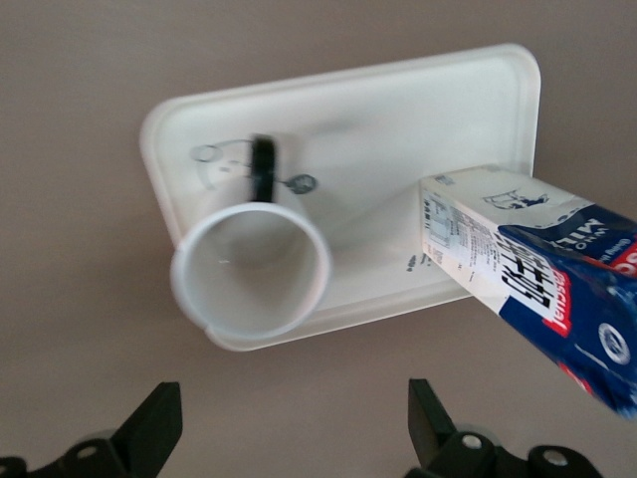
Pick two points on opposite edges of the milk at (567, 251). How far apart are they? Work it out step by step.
True size ≈ 9.0 cm
Edges: (508, 322), (603, 209)
Size in pixels = √((603 − 508)² + (322 − 209)²) = 148 px
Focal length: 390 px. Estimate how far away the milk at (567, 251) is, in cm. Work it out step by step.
Depth = focal length × true size ÷ size in pixels = 390 × 9.0 ÷ 148 = 23.7 cm
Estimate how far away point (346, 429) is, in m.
0.429
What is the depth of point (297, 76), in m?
0.275
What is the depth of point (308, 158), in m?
0.299
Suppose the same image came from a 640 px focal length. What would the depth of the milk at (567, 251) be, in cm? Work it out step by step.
Depth = focal length × true size ÷ size in pixels = 640 × 9.0 ÷ 148 = 38.9 cm
